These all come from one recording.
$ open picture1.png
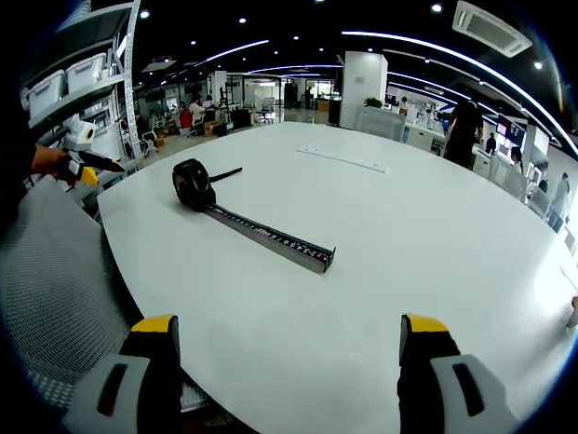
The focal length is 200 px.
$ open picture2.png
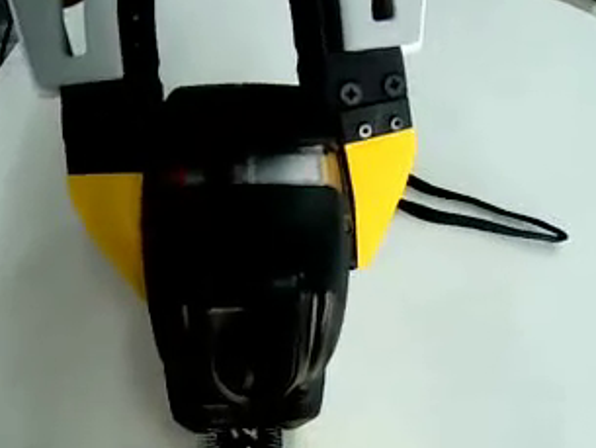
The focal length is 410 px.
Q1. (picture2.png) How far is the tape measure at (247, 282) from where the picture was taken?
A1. About 7.5 cm.

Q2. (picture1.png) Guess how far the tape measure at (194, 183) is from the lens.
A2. About 30.1 cm.

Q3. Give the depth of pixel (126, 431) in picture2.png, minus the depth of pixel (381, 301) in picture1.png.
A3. -7.0 cm.

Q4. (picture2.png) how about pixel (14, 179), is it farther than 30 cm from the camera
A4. Nope.

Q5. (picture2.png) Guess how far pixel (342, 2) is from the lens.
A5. About 8.8 cm.

